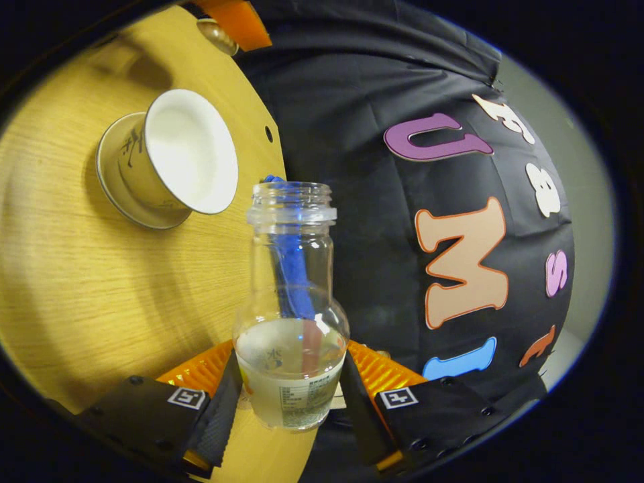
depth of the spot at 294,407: 3in.
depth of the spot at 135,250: 4in.
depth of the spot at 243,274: 11in.
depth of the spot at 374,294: 21in.
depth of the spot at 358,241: 22in.
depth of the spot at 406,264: 21in.
